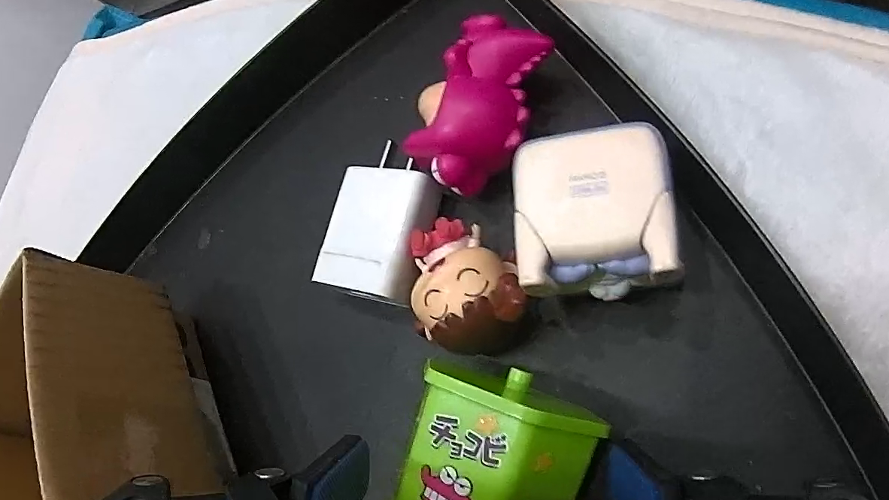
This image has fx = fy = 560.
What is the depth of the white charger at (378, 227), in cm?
18.7
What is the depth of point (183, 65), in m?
0.313
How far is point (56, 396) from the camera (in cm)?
13.6
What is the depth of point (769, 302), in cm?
14.3
